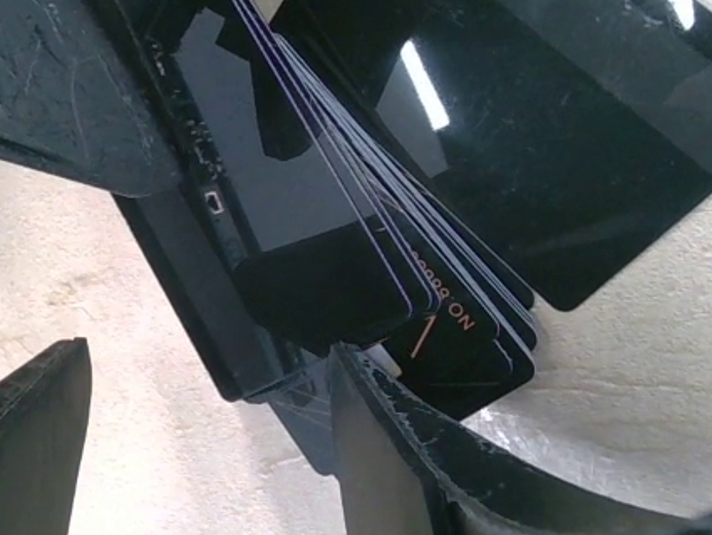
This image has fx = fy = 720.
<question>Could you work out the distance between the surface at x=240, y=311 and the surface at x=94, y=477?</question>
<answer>9.6 cm</answer>
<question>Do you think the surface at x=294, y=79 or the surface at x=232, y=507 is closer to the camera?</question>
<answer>The surface at x=294, y=79</answer>
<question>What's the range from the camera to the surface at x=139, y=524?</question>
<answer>21.0 cm</answer>
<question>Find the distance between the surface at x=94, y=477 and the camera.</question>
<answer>21.5 cm</answer>
